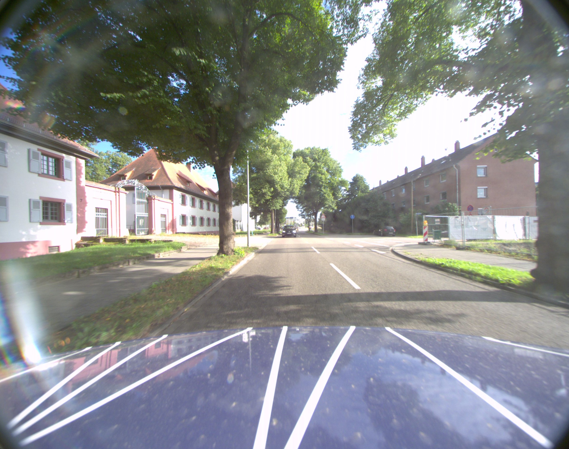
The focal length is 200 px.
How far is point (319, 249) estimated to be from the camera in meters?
12.6

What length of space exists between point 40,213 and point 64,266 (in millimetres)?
8786

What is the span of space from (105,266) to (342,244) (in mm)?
14062

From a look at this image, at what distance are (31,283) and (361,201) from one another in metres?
36.3

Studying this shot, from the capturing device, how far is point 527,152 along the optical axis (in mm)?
4761

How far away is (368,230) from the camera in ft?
104

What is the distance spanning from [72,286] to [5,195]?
1099 cm

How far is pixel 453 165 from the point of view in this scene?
2635cm

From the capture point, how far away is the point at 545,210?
4.12m

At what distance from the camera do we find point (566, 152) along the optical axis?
3814 millimetres

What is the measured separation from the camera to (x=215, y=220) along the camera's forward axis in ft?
136

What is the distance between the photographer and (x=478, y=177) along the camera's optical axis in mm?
25656

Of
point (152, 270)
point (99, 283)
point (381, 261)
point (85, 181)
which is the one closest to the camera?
point (99, 283)

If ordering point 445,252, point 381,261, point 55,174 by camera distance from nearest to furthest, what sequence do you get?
point 381,261 < point 445,252 < point 55,174

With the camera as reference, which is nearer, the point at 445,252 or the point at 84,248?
the point at 445,252

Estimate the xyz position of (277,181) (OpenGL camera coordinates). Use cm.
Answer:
(-112, 630, -2782)

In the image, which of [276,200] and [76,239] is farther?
[276,200]

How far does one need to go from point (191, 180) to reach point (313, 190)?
22.4 m

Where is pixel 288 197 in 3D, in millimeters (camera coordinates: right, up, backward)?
(599, 5574, -37699)

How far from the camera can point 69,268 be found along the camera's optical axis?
6809 mm

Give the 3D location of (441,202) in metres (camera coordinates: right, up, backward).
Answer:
(22.68, 3.47, -29.01)

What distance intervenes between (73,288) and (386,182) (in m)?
60.5

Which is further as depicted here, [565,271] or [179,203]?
[179,203]
